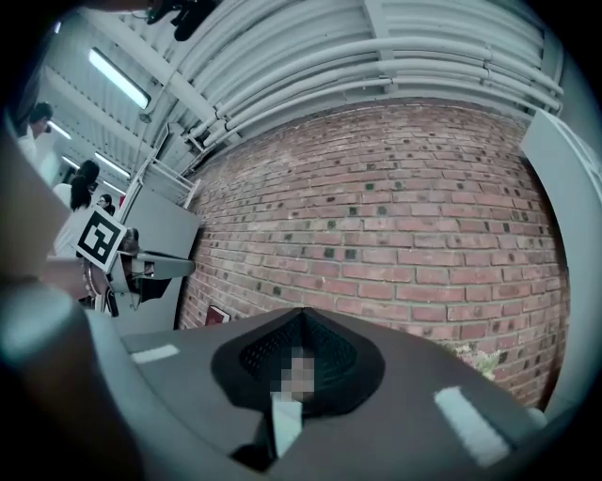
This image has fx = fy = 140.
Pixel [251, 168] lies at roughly 40.0 in from the camera.
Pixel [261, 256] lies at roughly 25.9 in from the camera.
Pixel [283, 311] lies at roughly 3.9 in from the camera.
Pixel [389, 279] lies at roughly 16.0 in from the camera.
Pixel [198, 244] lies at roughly 38.6 in from the camera.
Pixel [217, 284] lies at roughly 28.5 in from the camera.
